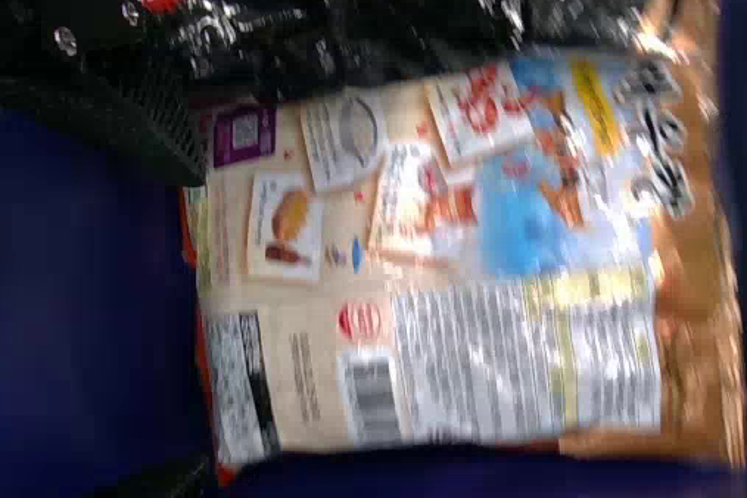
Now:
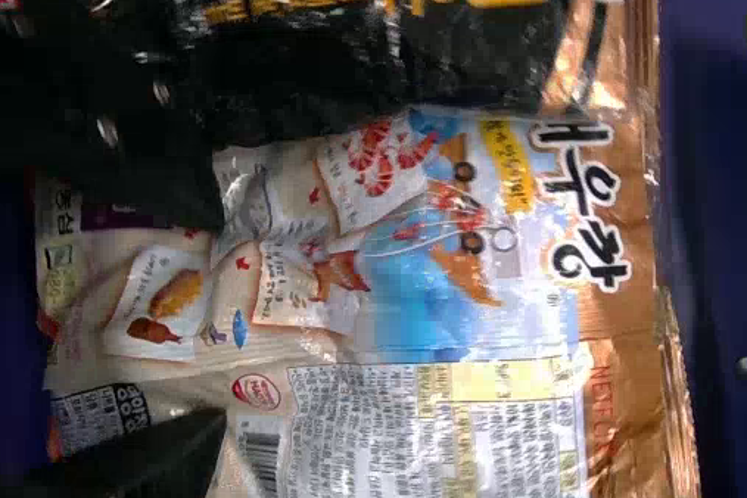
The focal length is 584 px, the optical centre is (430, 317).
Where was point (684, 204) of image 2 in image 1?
[731, 144]
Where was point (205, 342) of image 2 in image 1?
[335, 263]
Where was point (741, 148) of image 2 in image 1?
out of view
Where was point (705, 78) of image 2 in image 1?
out of view
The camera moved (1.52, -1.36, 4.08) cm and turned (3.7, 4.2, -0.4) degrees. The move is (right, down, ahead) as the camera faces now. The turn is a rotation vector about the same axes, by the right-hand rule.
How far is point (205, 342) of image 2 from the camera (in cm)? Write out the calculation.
In image 1: (335, 263)
Lens distortion: small
Without the rotation = (335, 263) rotated by (-3.7, -4.2, 0.4) degrees = (291, 300)
Shift in x = 291 − 205 = 86 px
Pixels from centre = 291 − 430 = -139 px
Depth = (focal length × move right − pixels from centre × move ahead) / shift = (584 × 1.52 − (-139) × 4.08) / 86 = (887.68 − (-567.12)) / 86 = 1454.8 / 86 = 16.9 cm
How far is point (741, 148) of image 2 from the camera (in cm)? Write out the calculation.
In image 1: out of view, so can't triangulate
Estimated depth ≈ 18.5 cm
